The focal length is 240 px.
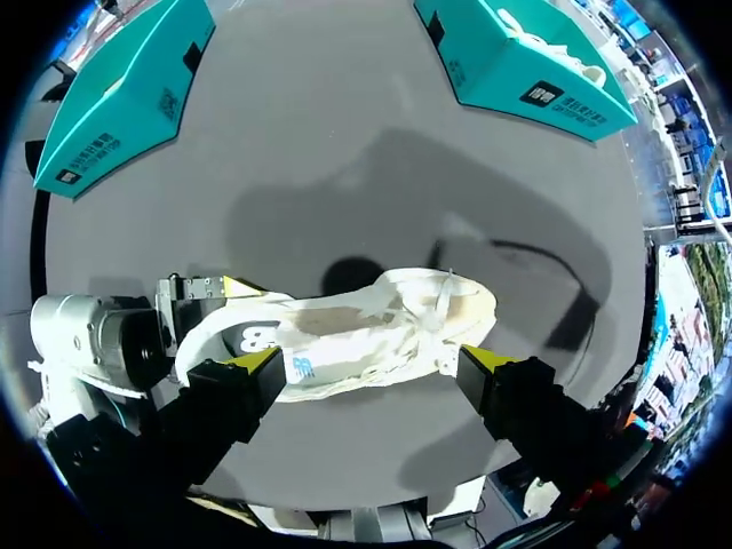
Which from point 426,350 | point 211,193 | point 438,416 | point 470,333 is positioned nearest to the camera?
point 426,350

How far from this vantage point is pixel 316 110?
0.245 m

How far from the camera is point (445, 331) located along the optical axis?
0.191 meters

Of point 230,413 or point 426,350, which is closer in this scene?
point 230,413

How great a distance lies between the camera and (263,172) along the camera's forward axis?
23.9 centimetres

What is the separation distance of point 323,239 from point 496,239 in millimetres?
204

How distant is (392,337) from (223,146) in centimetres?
28.5

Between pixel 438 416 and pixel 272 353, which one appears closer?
pixel 272 353

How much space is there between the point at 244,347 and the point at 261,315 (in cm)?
6.5

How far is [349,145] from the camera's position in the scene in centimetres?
25.0

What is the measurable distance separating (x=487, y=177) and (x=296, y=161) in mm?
230

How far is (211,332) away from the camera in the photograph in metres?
0.151

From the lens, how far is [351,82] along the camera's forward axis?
0.819 feet

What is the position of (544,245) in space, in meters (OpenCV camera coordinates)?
(0.244, -0.025, 0.277)

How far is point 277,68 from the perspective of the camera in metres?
0.238

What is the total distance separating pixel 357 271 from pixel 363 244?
0.029 meters

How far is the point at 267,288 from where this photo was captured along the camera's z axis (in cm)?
23.9

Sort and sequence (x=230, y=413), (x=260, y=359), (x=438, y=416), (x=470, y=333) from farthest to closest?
(x=438, y=416), (x=470, y=333), (x=260, y=359), (x=230, y=413)

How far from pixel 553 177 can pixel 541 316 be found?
21.2 centimetres

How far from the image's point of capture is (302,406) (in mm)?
240

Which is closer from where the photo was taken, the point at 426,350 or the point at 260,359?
the point at 260,359

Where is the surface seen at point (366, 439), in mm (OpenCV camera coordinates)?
(-6, 223, 248)

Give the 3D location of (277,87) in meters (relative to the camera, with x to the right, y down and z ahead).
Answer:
(-0.123, -0.231, 0.239)
